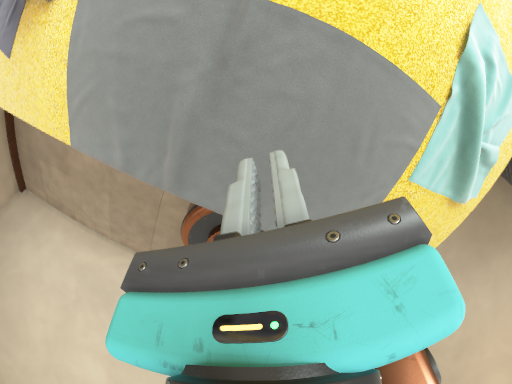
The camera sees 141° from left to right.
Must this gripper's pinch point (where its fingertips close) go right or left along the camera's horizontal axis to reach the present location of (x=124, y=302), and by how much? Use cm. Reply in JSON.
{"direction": "left", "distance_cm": 5.3}

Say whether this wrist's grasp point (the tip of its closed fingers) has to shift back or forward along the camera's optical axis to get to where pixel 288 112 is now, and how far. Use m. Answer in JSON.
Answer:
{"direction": "forward", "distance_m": 0.143}

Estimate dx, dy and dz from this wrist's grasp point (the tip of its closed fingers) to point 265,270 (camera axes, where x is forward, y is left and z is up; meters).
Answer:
(-0.096, 0.004, -0.041)

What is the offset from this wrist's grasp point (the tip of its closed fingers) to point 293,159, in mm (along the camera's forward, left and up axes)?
(189, -56, 35)

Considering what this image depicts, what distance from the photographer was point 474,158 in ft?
0.881

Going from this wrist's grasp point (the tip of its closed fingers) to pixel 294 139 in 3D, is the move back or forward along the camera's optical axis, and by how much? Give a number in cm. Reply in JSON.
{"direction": "forward", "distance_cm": 16.8}

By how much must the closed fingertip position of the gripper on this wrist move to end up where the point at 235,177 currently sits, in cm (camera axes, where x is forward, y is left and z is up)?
(21.3, 4.2, 0.7)

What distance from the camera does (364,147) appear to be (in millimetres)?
323

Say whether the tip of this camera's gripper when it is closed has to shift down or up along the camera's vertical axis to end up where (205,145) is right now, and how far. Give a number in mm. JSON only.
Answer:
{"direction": "up", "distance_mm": 57}

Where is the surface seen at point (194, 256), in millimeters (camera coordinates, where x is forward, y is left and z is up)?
(68, 21, -22)

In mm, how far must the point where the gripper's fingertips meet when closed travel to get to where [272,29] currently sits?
214

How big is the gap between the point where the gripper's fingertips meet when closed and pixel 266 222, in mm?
287

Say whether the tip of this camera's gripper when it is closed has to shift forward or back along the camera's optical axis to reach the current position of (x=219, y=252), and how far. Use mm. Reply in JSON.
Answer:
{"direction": "back", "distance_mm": 85}

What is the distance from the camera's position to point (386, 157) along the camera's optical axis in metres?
0.332

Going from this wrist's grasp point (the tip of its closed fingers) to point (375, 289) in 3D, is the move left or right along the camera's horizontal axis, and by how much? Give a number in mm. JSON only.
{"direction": "right", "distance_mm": 22}

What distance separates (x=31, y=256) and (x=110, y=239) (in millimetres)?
889

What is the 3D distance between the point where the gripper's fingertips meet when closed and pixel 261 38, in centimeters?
20.5

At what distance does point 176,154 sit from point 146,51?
0.178 m

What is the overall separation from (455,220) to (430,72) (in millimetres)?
495

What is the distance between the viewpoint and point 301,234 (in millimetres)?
62
